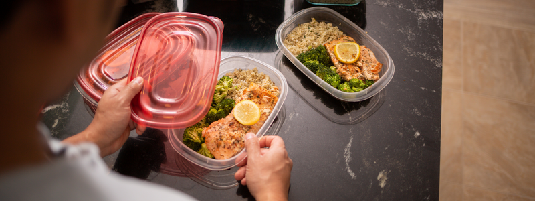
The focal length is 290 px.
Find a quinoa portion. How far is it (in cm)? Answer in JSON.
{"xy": [310, 36], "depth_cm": 58.5}
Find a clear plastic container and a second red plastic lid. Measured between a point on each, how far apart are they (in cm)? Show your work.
Clear plastic container: pixel (265, 128), depth ≈ 49.6 cm
Second red plastic lid: pixel (176, 69), depth ≈ 45.6 cm
Difference across the image ≈ 16.6 cm
Depth difference = 49.6 - 45.6 = 4.0 cm
Straight-line distance = √(difference across the image² + depth difference²) = √(16.6² + 4.0²) = 17.1 cm
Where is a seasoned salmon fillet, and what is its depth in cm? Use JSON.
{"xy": [234, 130], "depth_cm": 48.1}
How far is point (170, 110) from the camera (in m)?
0.437
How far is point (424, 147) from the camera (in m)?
0.538
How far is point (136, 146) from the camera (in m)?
0.504
